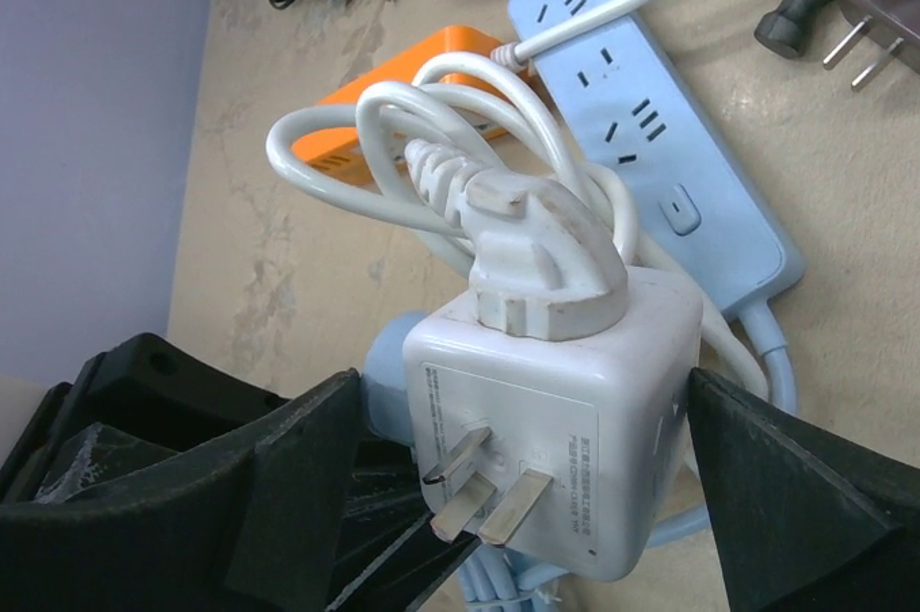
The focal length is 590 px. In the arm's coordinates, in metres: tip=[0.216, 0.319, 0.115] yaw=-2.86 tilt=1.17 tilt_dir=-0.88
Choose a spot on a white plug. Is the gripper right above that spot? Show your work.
White plug: pixel (549, 362)
Spot straight below the gripper: (526, 399)
Gap right in the picture ≈ 0.029 m
Gap up in the picture ≈ 0.006 m
Picture right, in the arm's axes = (cos(yaw), sin(yaw)) = (cos(-2.86), sin(-2.86)) = (-0.961, -0.278)
Picture up, in the arm's axes = (-sin(yaw), cos(yaw)) = (0.278, -0.961)
Move = gap right × picture right + gap up × picture up = 0.029 × (-0.961, -0.278) + 0.006 × (0.278, -0.961) = (-0.026, -0.014) m
Target = tip + move = (0.216, 0.319) + (-0.026, -0.014) = (0.190, 0.305) m
Distance to move = √((-0.026)² + (-0.014)²) = 0.030 m
Lined up (within 0.02 m)? 0.030 ≥ 0.02, so no
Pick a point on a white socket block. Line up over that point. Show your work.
White socket block: pixel (576, 401)
Spot straight below the gripper: (526, 399)
Gap right in the picture ≈ 0.032 m
Gap up in the picture ≈ -0.001 m
Picture right, in the arm's axes = (cos(yaw), sin(yaw)) = (cos(-2.86), sin(-2.86)) = (-0.961, -0.278)
Picture up, in the arm's axes = (-sin(yaw), cos(yaw)) = (0.278, -0.961)
Move = gap right × picture right + gap up × picture up = 0.032 × (-0.961, -0.278) + (-0.001) × (0.278, -0.961) = (-0.031, -0.008) m
Target = tip + move = (0.216, 0.319) + (-0.031, -0.008) = (0.185, 0.311) m
Distance to move = √((-0.031)² + (-0.008)²) = 0.032 m
Lined up to begin with (within 0.02 m)? 0.032 ≥ 0.02, so no
